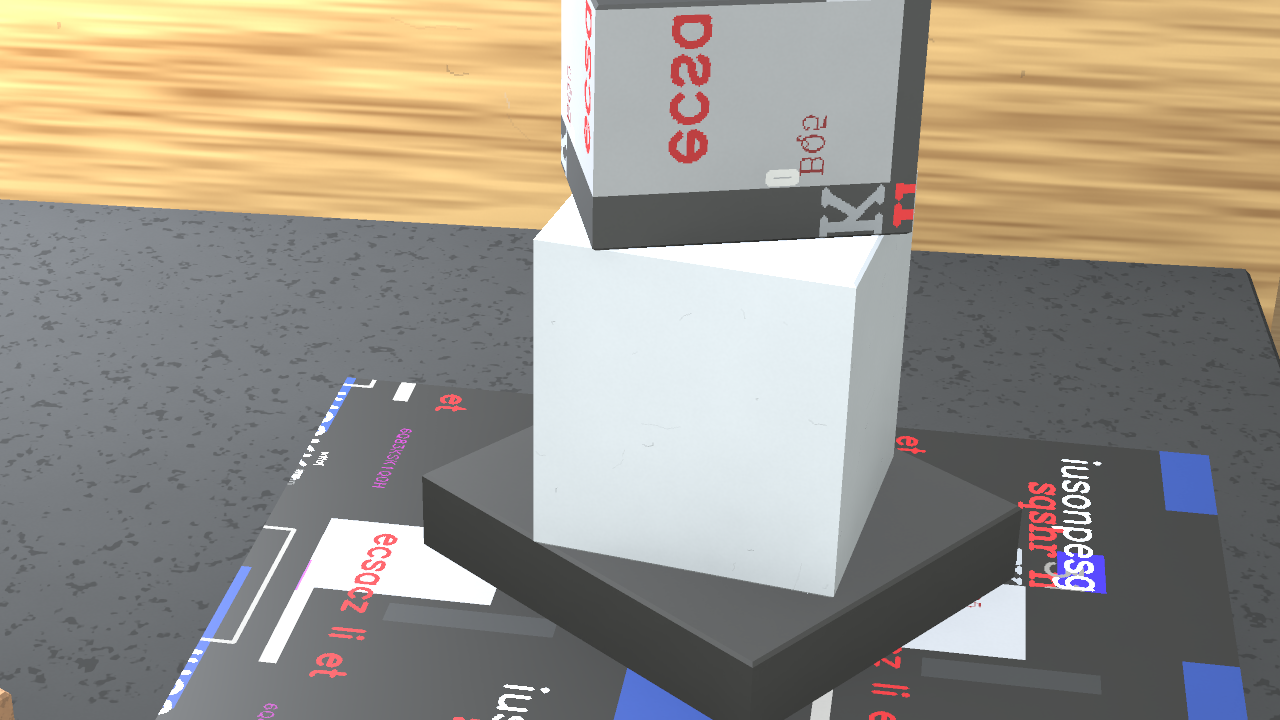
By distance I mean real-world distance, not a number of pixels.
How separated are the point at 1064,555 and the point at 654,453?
0.398ft

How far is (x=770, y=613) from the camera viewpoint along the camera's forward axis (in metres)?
0.497

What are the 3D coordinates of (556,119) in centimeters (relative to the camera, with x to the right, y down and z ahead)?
(-2.8, -8.2, 77.1)

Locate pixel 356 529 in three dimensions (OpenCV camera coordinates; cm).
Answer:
(-7.0, 4.2, 56.3)

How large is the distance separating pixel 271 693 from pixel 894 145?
18.2 centimetres

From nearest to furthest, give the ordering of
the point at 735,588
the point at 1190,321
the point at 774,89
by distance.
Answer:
1. the point at 774,89
2. the point at 735,588
3. the point at 1190,321

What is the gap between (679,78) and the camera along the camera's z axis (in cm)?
46.2

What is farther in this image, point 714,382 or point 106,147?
point 106,147

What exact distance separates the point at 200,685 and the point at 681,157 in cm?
16.0

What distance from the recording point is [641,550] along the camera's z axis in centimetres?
51.2

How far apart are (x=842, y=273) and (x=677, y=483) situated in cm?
6.4

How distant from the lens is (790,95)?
46.8cm

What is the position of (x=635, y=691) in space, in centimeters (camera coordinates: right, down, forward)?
(-0.1, 7.4, 50.6)

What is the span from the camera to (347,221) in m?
0.793

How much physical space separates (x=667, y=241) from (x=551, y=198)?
309 millimetres

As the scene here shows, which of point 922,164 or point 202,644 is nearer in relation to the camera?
point 202,644

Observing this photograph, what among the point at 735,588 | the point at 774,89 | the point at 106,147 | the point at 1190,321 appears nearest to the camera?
the point at 774,89

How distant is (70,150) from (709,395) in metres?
0.380

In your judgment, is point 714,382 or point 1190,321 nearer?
point 714,382

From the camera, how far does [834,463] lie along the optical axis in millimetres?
487

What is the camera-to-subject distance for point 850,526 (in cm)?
50.9

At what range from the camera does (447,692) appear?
0.504 m

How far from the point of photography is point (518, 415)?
61.6 cm
